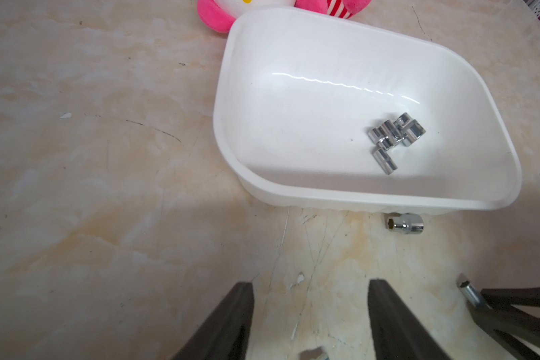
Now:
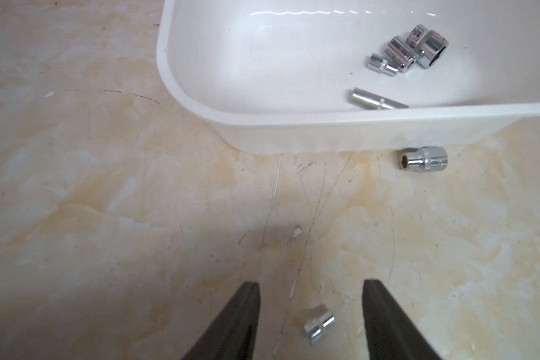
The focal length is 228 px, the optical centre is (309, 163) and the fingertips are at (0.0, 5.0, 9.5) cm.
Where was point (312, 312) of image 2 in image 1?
[310, 354]
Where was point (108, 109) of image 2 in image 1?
[128, 140]
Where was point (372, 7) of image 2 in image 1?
[372, 87]
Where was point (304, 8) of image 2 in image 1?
[317, 77]
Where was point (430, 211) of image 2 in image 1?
[407, 267]
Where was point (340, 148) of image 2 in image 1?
[341, 208]
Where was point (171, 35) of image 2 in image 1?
[225, 94]
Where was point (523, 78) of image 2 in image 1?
[478, 172]
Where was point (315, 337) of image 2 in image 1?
out of view
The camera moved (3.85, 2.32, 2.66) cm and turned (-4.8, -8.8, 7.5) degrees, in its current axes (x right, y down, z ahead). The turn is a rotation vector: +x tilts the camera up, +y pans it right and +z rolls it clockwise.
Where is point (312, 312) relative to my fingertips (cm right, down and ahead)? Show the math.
Same point in image 1: (310, 354)
Lens distortion: small
Without the rotation = (310, 354) rotated by (4.8, 8.8, -7.5) degrees = (367, 323)
Shift in x = 367 - 312 = 55 px
Pixels from centre = 367 - 309 = 58 px
Depth = (focal length · move right - pixels from centre · move ahead) / shift = (228 · 3.85 - 58 · 2.66) / 55 = (877.8 - 154.28) / 55 = 723.52 / 55 = 13.2 cm
Right of the camera ≈ 0.2 cm
Down from the camera ≈ 8.1 cm
Offset = (right, down, depth) - fingertips = (0.2, 8.1, 13.2) - (0.0, 5.0, 9.5) = (0.2, 3.1, 3.7) cm
Between the fingers? no
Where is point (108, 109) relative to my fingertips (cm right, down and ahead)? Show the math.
Same point in image 1: (128, 140)
Lens distortion: small
Without the rotation = (128, 140) rotated by (4.8, 8.8, -7.5) degrees = (176, 143)
Shift in x = 176 - 108 = 68 px
Pixels from centre = 176 - 309 = -133 px
Depth = (focal length · move right - pixels from centre · move ahead) / shift = (228 · 3.85 - (-133) · 2.66) / 68 = (877.8 - (-353.78)) / 68 = 1231.58 / 68 = 18.1 cm
Right of the camera ≈ -16.1 cm
Down from the camera ≈ -4.0 cm
Offset = (right, down, depth) - fingertips = (-16.1, -4.0, 18.1) - (0.0, 5.0, 9.5) = (-16.1, -9.0, 8.6) cm
Between the fingers? no
